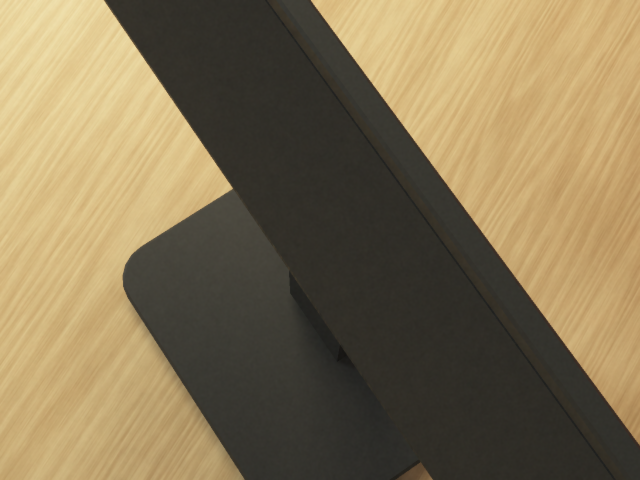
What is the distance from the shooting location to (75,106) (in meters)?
0.794

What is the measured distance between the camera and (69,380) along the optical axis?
29.20 inches

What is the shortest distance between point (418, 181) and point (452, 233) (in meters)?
0.017

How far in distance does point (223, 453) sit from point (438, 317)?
40.1 centimetres

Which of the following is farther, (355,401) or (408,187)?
(355,401)

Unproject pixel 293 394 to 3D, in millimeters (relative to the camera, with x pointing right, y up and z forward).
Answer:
(-17, -99, 731)

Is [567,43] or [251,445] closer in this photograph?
[251,445]

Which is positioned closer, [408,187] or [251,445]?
[408,187]

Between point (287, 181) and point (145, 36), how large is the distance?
0.167 meters

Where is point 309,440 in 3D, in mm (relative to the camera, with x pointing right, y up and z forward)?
(-7, -128, 723)

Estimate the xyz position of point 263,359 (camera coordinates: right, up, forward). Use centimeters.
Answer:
(-3.7, -7.8, 73.7)

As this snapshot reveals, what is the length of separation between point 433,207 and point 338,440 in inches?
17.62

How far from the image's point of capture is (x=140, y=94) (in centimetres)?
79.7

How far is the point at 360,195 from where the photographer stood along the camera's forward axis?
357mm

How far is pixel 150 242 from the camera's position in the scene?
2.485 ft

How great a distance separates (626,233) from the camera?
0.774 m

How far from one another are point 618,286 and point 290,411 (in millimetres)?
236

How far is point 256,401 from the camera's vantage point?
2.394 ft

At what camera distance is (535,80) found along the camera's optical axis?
80.3 cm

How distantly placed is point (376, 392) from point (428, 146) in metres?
0.258

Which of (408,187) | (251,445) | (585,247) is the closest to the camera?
(408,187)

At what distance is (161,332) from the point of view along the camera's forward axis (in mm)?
741

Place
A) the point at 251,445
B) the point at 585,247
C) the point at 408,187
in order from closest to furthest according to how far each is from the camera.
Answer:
the point at 408,187
the point at 251,445
the point at 585,247
